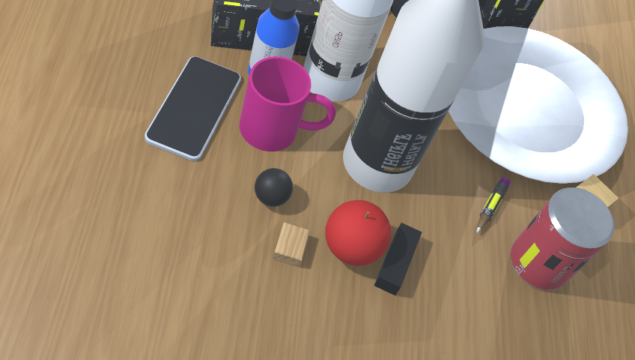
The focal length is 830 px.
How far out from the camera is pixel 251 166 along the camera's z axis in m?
0.95

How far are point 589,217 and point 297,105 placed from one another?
1.093 feet

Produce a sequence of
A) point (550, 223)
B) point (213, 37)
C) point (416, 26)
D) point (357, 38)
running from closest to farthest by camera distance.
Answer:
point (416, 26) → point (550, 223) → point (357, 38) → point (213, 37)

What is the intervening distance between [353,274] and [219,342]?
6.56 inches

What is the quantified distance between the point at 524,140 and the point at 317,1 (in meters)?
0.32

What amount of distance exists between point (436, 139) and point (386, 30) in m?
0.18

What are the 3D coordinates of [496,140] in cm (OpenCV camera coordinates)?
(22.5, -4.9, 103.8)

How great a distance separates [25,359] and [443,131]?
556 mm

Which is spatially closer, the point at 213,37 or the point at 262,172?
the point at 262,172

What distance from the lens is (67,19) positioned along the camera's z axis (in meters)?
1.01

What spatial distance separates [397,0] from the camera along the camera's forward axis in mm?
1115

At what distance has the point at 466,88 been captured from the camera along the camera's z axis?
1.08m

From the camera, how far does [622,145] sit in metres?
1.07

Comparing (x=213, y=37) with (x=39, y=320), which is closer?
(x=39, y=320)

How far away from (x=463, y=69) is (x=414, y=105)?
0.07 meters

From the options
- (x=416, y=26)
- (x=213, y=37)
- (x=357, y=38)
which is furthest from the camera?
(x=213, y=37)

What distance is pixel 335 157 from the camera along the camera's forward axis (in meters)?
0.98

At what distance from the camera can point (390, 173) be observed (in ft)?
3.07

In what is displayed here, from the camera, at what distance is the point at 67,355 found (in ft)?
2.60

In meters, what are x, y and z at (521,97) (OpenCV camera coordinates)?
(0.270, -0.109, 1.095)

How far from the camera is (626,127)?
3.561 feet

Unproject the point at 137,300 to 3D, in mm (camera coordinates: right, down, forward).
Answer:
(-182, 121, 837)
